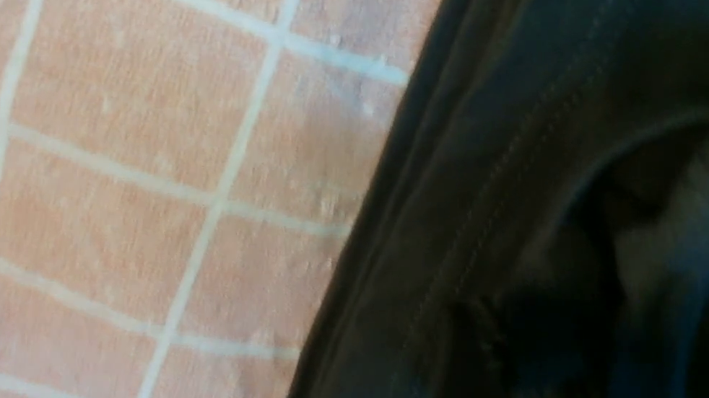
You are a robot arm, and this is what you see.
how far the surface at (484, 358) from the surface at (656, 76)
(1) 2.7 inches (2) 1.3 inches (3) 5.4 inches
(1)
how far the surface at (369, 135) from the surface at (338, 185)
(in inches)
0.6 inches
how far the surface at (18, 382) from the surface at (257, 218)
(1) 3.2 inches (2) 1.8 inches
(1)
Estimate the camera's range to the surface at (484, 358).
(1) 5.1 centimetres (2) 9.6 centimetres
(2)
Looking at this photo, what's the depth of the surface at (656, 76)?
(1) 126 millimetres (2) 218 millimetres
(1)
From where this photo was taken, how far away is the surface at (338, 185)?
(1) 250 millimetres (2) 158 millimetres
(2)
